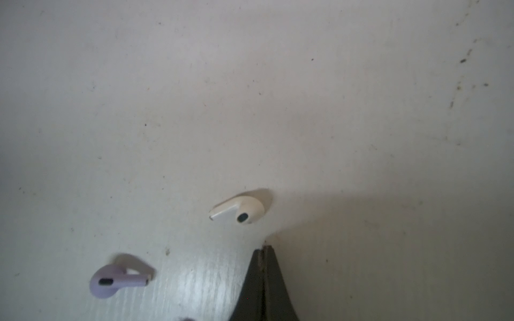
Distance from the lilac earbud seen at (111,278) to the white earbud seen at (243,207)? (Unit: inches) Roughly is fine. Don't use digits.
Three inches.

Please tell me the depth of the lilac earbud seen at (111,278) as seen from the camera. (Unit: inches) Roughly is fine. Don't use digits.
Four inches.

